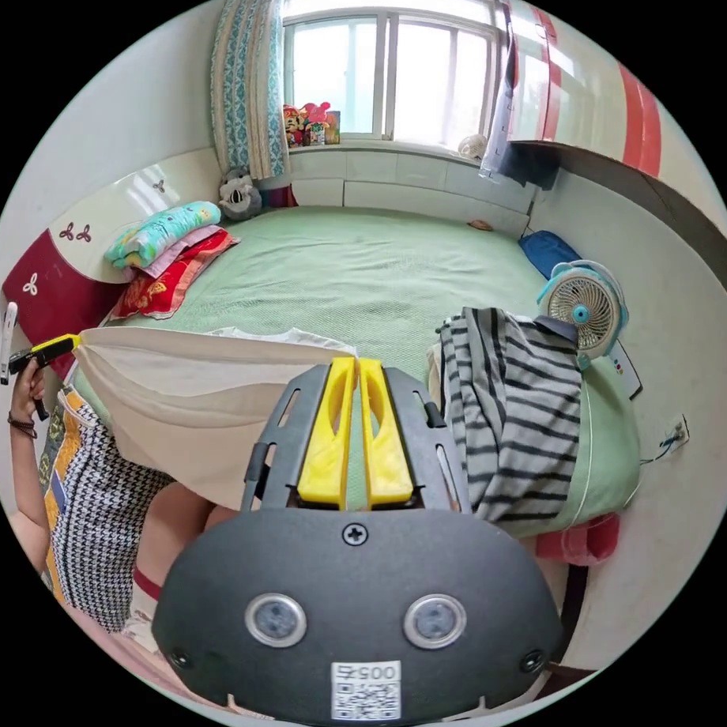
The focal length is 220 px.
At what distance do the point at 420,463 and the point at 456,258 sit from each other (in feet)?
3.516

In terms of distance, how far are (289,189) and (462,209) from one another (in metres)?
1.248

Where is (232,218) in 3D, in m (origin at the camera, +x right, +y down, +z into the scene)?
(-0.906, -1.006, 1.184)

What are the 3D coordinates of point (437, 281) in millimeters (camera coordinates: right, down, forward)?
(272, -301, 757)

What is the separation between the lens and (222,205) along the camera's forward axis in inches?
42.77

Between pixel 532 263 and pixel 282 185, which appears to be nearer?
pixel 532 263

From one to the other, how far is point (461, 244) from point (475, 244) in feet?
0.361

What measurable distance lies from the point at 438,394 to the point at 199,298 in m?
0.886

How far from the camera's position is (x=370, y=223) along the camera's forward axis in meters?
1.145

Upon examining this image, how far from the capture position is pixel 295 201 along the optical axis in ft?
4.380

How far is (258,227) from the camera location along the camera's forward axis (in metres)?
1.129

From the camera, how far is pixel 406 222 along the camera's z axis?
118.4cm

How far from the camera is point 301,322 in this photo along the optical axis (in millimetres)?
602

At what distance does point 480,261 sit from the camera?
912 mm

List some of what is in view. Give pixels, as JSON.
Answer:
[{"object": "small teal fan", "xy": [584, 305]}]

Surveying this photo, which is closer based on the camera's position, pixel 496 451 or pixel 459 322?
pixel 496 451

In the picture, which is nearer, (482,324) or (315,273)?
(482,324)

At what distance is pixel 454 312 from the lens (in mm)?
636
